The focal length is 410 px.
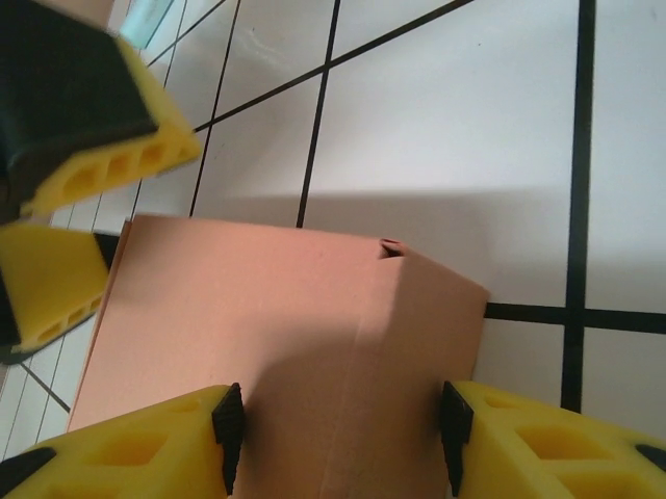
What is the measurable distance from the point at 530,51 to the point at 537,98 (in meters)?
0.01

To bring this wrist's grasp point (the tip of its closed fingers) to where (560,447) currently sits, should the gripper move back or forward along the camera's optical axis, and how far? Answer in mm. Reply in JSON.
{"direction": "back", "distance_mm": 23}

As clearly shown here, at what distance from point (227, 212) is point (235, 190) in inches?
0.47

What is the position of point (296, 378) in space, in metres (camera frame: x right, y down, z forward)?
(-0.008, 0.027, 0.089)

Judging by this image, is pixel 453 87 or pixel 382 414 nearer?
pixel 382 414

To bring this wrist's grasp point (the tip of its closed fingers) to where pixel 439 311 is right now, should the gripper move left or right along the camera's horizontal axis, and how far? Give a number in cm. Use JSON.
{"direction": "right", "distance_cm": 2.1}

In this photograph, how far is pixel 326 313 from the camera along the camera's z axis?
8.8cm

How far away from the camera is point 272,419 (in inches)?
3.55

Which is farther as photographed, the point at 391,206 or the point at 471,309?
the point at 391,206

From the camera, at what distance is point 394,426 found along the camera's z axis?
0.268ft

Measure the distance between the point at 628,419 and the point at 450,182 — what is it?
0.07 m

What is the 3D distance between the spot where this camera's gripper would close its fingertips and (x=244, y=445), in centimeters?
2.5

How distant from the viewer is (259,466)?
0.293ft

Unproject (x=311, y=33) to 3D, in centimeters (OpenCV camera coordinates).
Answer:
(-1.0, -10.4, 19.2)

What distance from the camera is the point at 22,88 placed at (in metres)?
0.09

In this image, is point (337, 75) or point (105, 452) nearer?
point (105, 452)

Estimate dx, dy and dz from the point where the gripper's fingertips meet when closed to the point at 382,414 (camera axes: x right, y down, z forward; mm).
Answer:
(7, -4, -15)

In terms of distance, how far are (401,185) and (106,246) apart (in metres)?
0.14

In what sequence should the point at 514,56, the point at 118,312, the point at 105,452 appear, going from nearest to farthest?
the point at 105,452 < the point at 514,56 < the point at 118,312

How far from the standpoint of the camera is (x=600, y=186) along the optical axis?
92 millimetres

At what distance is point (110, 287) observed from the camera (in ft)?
0.54

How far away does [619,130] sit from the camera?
0.09m

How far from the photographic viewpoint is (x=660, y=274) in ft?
0.27

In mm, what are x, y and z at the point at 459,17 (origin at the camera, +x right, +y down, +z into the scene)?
(41, -77, 132)

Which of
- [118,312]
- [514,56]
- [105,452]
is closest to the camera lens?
[105,452]

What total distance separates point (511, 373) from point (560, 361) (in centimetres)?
1.1
